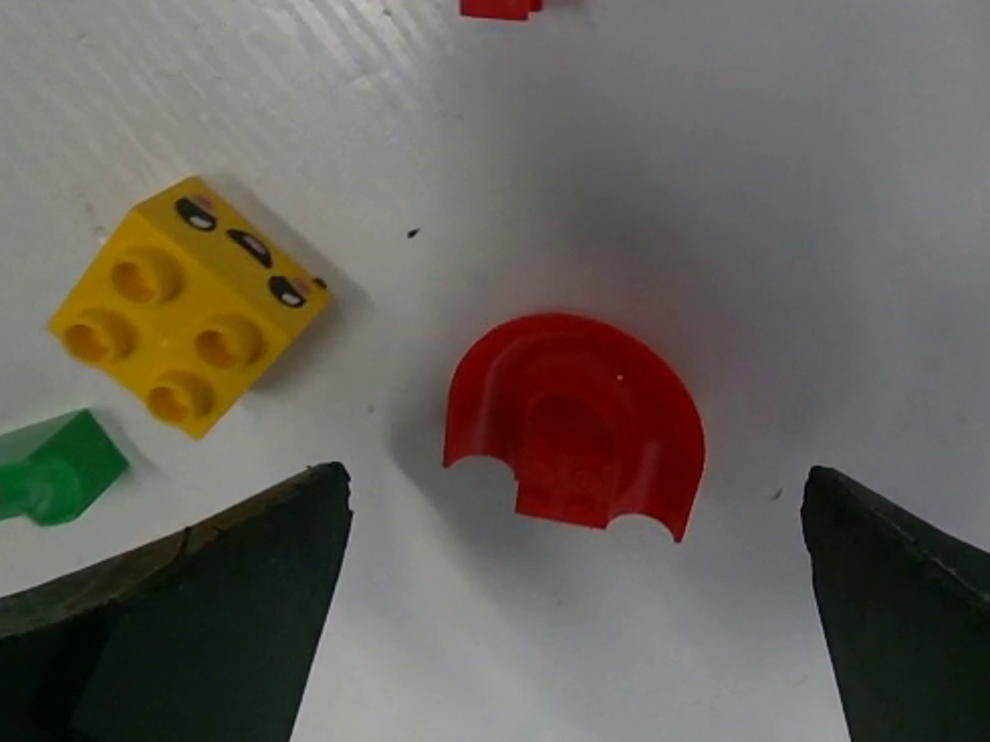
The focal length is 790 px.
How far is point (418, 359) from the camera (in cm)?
15.3
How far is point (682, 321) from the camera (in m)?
0.145
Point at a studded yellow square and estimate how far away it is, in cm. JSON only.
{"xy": [188, 305], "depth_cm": 13.0}
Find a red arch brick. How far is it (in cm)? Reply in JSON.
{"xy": [575, 420], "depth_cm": 14.1}
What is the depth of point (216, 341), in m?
0.133
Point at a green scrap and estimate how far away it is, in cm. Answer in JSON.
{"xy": [41, 470], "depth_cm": 15.7}
